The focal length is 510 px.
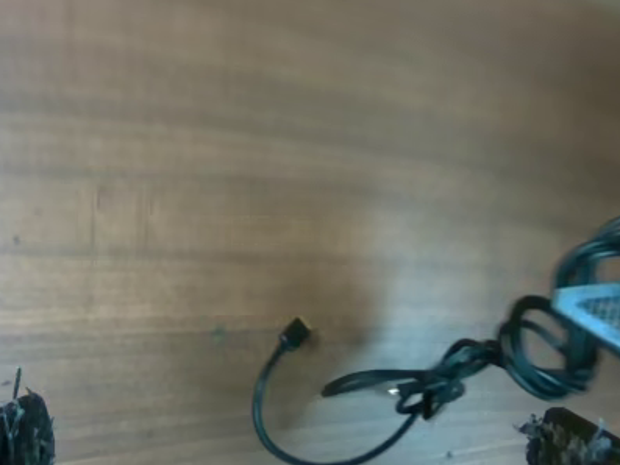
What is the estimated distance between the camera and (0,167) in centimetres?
32.2

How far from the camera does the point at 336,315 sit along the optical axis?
420 mm

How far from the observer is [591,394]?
554 millimetres

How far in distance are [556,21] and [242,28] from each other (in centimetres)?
40.3

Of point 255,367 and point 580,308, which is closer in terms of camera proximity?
point 580,308

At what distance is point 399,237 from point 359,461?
0.637ft

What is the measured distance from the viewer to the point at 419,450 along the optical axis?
0.44 metres

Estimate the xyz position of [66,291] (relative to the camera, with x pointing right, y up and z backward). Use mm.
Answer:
(-161, -39, -330)

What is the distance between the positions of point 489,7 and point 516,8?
4.1 cm

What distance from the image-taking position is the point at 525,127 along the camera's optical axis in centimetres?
55.7

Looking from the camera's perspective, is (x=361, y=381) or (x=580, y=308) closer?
(x=580, y=308)

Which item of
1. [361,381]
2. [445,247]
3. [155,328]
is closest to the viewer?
[155,328]

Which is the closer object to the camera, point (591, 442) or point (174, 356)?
point (591, 442)

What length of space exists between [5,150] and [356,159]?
0.885 ft

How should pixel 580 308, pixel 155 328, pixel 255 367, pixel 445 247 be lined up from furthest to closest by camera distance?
pixel 445 247 > pixel 255 367 > pixel 155 328 > pixel 580 308

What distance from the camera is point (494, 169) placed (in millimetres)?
528

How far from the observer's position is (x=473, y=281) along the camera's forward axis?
1.624ft

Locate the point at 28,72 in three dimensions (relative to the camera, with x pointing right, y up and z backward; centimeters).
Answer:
(-18.9, 10.8, -33.8)

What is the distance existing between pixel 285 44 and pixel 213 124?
100 millimetres

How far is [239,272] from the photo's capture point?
0.39 metres

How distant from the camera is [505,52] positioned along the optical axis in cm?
55.8

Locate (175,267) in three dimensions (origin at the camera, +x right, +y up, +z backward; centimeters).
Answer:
(-9.7, -2.6, -36.5)

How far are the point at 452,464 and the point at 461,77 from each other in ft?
1.24
